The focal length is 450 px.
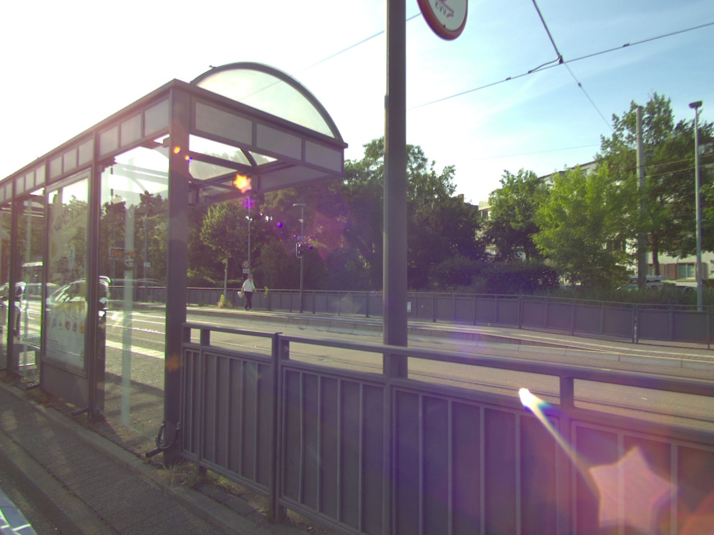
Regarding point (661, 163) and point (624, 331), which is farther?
point (661, 163)

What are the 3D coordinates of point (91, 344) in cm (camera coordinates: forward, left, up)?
(860, 521, -147)

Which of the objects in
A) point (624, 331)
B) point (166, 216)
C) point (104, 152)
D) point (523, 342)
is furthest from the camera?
point (624, 331)

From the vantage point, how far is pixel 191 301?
24532 millimetres

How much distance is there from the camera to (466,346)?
36.4ft

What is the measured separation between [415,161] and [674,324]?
1171 cm

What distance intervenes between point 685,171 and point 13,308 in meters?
40.8

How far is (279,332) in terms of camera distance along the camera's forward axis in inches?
568

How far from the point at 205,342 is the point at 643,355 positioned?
9773 mm

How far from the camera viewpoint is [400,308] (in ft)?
52.4

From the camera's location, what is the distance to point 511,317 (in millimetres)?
13460

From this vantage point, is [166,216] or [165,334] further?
[165,334]

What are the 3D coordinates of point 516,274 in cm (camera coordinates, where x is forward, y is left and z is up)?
(2397, -841, -35)

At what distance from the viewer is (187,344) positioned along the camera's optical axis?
11.0m

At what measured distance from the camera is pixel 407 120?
2016mm

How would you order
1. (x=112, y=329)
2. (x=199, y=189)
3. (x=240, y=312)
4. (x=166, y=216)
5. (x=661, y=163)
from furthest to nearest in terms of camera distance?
(x=661, y=163)
(x=240, y=312)
(x=112, y=329)
(x=199, y=189)
(x=166, y=216)

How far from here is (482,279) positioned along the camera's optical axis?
2757 cm

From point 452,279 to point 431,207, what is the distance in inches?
360

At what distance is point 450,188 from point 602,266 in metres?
21.5

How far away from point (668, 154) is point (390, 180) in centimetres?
4186

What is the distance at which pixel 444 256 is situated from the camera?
30118 millimetres

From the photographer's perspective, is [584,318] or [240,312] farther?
[240,312]

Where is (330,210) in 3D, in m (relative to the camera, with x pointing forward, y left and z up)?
(28.94, 1.77, 3.56)
